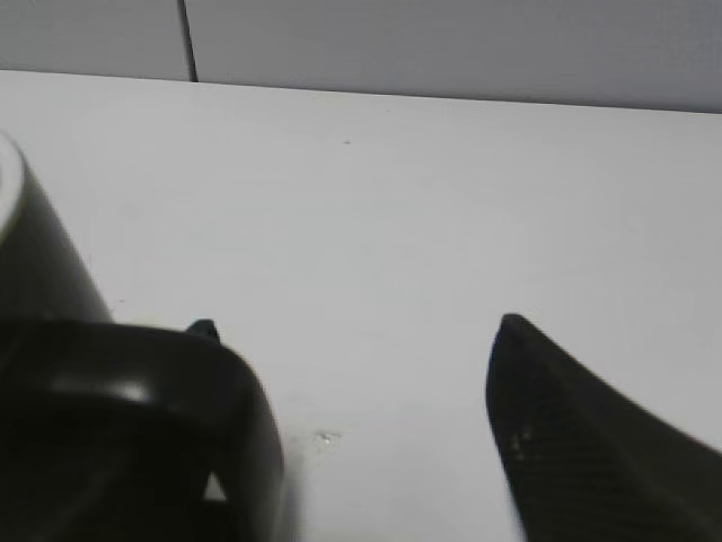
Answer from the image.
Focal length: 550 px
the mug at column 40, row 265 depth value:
7.5 cm
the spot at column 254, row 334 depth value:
17.5 cm
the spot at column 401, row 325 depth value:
17.9 cm
